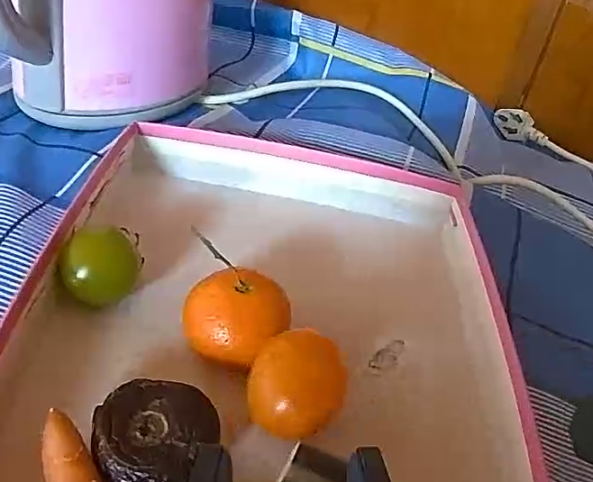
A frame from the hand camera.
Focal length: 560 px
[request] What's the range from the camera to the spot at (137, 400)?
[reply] 162 millimeters
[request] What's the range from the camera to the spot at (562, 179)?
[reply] 406 millimeters
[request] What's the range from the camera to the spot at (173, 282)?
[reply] 237 millimeters
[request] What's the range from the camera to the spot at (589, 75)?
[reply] 449 millimeters
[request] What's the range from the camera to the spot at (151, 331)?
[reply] 213 millimeters
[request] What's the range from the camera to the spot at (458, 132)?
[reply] 431 millimeters
